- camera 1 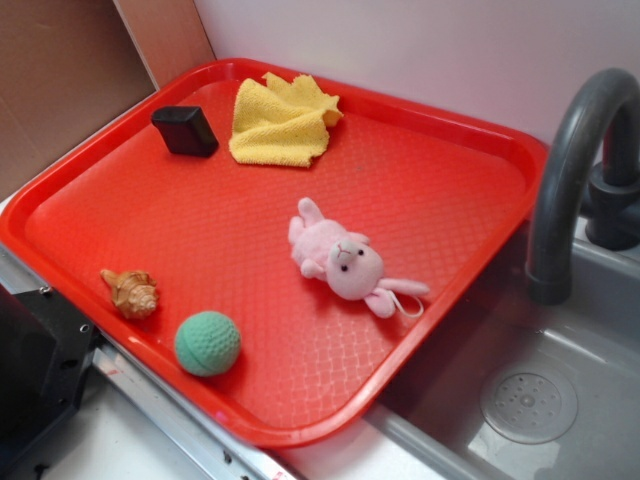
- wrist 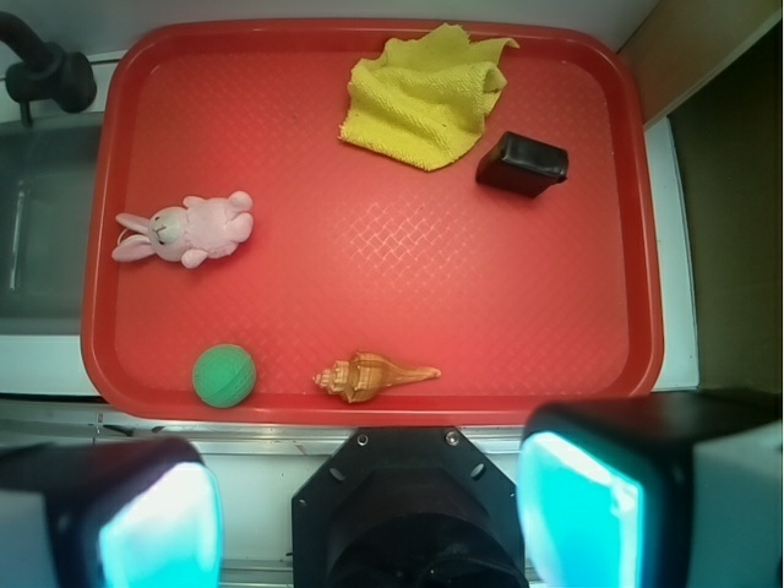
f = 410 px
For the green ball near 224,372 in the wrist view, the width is 1.6 inches.
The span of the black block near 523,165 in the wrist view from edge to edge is 2.2 inches.
